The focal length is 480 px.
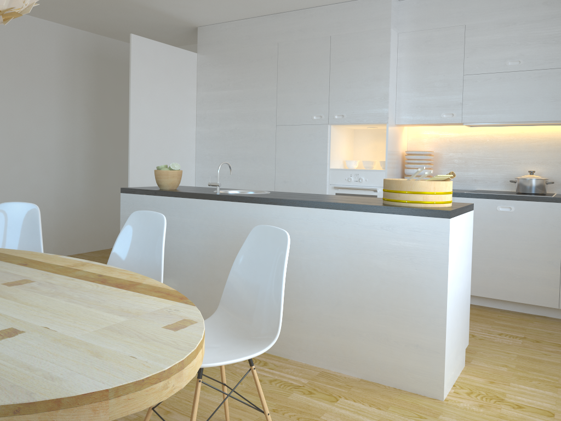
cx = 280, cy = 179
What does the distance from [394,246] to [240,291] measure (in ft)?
2.95

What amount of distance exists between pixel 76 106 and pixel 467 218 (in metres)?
4.79

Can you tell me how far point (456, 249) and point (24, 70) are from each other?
484cm

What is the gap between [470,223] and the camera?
2.82m

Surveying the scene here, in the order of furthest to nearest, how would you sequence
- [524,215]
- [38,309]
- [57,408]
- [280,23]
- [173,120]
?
1. [173,120]
2. [280,23]
3. [524,215]
4. [38,309]
5. [57,408]

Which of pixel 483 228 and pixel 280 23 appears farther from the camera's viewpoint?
pixel 280 23

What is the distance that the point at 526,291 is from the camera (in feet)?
12.5

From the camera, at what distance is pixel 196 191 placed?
134 inches

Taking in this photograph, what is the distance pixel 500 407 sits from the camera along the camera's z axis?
2366 millimetres

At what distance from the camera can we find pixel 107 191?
20.5 ft

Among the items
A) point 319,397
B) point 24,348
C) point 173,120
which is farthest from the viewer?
point 173,120

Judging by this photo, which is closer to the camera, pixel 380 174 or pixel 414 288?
pixel 414 288

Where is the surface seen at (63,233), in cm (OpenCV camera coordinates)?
(-256, 64, 572)

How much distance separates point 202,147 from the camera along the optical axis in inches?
219

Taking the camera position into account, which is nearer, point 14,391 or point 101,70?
point 14,391

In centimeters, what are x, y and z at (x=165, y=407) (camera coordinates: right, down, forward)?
(-54, 107, 229)

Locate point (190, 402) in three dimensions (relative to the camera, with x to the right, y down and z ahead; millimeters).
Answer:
(-435, 1073, 2342)

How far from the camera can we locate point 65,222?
5.74 m

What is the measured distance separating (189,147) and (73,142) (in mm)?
1462

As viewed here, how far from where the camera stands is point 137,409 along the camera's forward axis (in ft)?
3.18

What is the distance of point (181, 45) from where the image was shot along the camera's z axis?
6.48m

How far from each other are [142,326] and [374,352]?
1.67m

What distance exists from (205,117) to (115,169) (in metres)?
1.63
